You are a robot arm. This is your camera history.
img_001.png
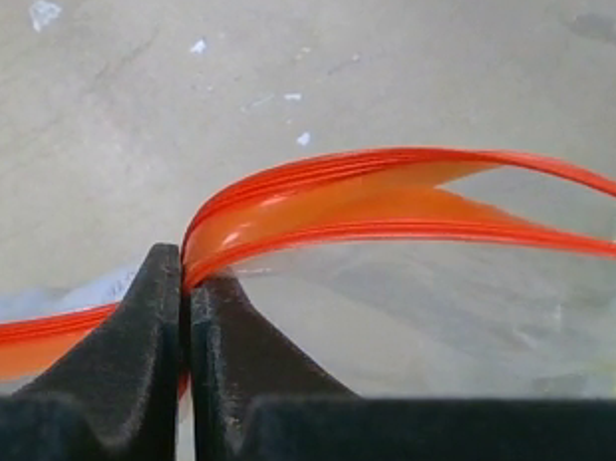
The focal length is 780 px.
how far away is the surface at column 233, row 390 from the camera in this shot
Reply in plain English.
About 8.1 cm from the camera.
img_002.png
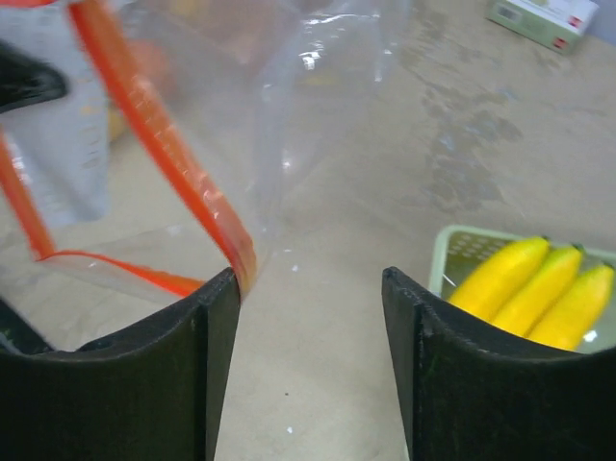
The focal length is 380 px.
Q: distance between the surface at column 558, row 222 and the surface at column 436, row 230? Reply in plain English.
roughly 13.6 cm
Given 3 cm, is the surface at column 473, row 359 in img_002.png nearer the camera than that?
no
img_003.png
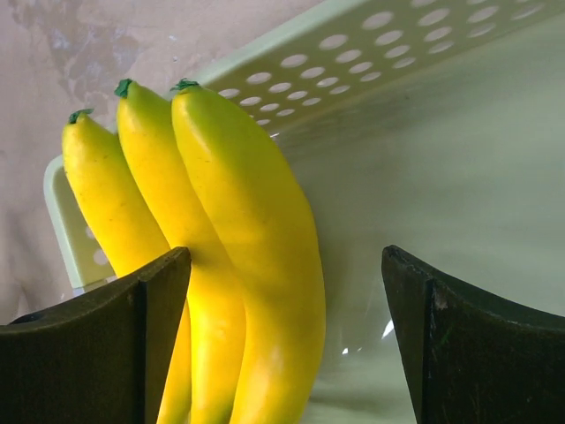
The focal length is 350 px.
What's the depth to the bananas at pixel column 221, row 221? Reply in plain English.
The camera is 12.2 cm from the bananas at pixel column 221, row 221.
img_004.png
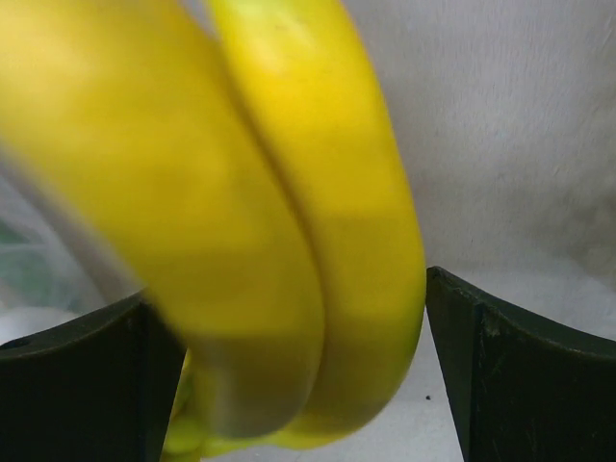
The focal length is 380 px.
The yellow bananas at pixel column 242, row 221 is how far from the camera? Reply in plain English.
About 9.6 cm.
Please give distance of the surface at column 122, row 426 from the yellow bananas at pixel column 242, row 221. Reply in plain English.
About 5.7 cm.
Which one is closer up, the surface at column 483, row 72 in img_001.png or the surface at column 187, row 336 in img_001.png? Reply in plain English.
The surface at column 187, row 336 in img_001.png is in front.
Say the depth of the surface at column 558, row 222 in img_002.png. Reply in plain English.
Maybe 41.7 cm.
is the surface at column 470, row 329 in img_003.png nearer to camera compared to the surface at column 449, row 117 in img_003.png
yes
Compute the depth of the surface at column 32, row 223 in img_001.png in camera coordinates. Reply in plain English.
Approximately 37.6 cm.
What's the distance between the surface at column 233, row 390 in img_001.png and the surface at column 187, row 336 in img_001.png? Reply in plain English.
~2.5 cm
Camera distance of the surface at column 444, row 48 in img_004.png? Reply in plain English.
The surface at column 444, row 48 in img_004.png sits about 14.2 cm away.
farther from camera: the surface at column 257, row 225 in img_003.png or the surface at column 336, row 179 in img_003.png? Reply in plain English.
That's the surface at column 336, row 179 in img_003.png.
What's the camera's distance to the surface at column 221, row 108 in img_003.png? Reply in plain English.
It's roughly 11.4 cm from the lens.
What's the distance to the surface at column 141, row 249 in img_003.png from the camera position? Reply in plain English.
Around 14.4 cm.
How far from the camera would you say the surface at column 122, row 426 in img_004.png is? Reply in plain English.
The depth is 9.0 cm.
